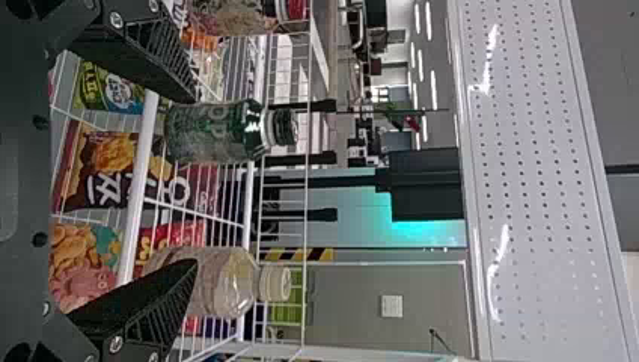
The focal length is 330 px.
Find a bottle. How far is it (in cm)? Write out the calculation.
Position in the image: (234, 282)
Edges: (215, 315), (218, 247)
Size in pixels = sqrt((218 - 215)**2 + (315 - 247)**2) = 68 px
Physical size ~ 5.8 cm
Distance = focal length * physical size / size in pixels = 330 * 5.8 / 68 = 28.1 cm
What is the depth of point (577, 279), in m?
0.44
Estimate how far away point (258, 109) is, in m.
0.32
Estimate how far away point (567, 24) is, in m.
0.52
